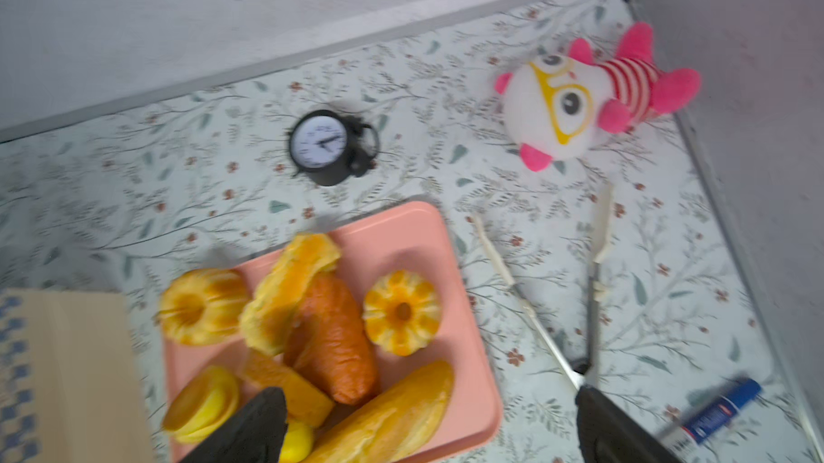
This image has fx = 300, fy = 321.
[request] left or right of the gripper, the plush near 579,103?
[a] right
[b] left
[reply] a
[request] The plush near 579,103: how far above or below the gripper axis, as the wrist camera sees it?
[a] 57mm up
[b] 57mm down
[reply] a
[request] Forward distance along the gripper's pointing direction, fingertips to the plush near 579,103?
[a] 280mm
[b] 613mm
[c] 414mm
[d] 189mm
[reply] a
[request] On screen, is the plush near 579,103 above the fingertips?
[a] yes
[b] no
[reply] a
